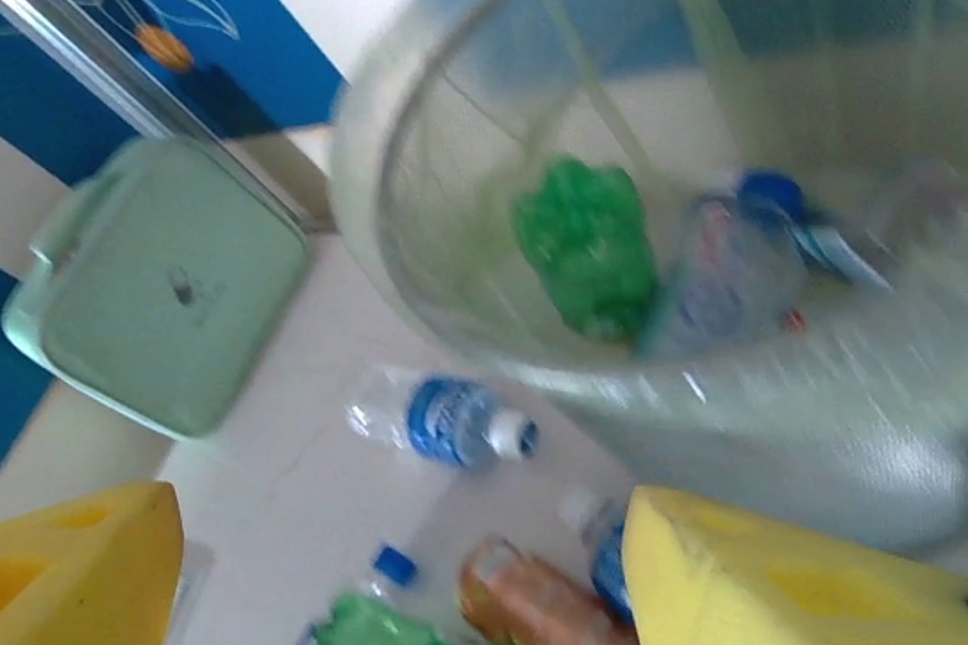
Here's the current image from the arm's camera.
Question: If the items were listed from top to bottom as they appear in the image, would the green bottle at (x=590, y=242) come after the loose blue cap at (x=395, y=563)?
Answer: No.

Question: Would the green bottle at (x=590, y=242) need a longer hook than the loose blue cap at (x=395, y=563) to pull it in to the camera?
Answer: No.

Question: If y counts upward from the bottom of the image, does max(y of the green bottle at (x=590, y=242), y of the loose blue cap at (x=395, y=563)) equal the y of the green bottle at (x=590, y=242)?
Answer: Yes.

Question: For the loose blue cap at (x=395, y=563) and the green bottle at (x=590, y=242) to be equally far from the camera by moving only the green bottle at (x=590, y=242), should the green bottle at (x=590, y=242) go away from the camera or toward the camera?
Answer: Away from the camera.

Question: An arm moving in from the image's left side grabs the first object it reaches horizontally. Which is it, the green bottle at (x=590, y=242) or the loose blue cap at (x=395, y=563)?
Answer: The loose blue cap.

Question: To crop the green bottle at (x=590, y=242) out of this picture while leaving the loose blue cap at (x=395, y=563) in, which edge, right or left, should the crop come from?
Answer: Right.

